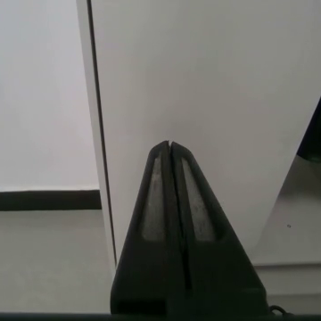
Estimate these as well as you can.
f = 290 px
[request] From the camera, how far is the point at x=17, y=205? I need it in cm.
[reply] ~68.8 centimeters.
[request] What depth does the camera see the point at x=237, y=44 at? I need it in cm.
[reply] ~25.5 centimeters.
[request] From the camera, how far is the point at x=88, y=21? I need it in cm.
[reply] ~22.5 centimeters.
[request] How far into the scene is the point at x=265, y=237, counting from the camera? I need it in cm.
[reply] ~54.1 centimeters.
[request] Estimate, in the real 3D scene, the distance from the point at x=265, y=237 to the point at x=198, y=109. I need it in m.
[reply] ~0.352 meters.
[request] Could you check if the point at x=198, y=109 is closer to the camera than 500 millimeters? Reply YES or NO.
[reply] YES.
